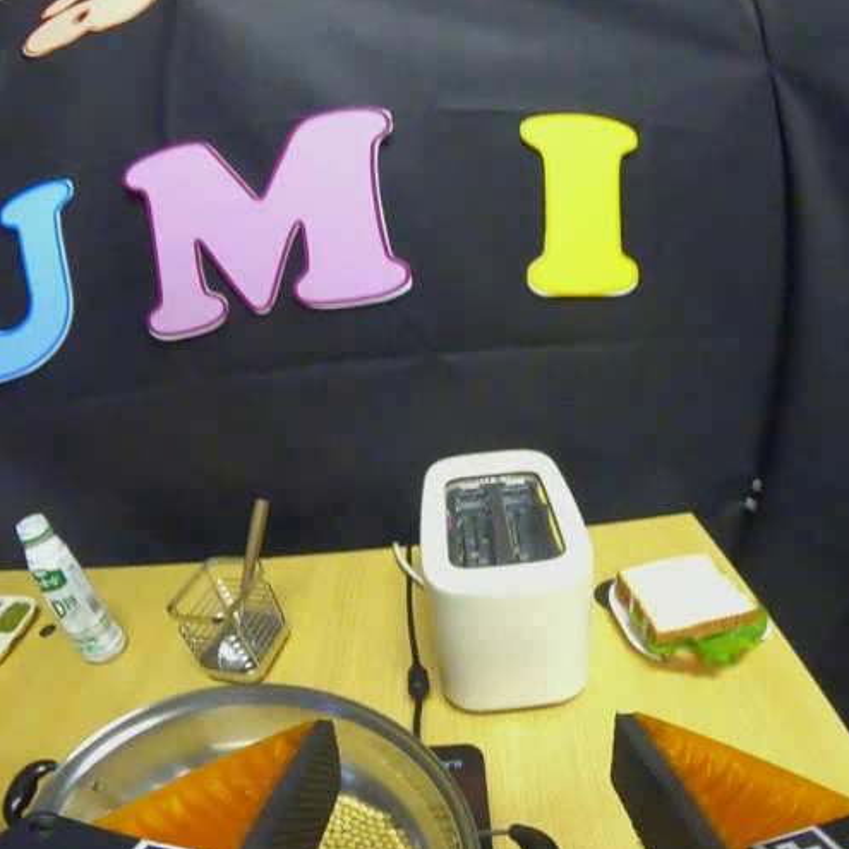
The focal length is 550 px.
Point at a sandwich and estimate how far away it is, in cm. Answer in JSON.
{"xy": [681, 601], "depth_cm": 48.9}
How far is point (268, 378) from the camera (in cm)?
74.7
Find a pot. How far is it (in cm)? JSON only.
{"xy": [194, 726], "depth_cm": 31.0}
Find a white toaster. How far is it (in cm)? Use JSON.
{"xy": [506, 554], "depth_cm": 41.9}
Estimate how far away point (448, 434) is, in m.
0.826
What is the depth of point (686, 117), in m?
0.625
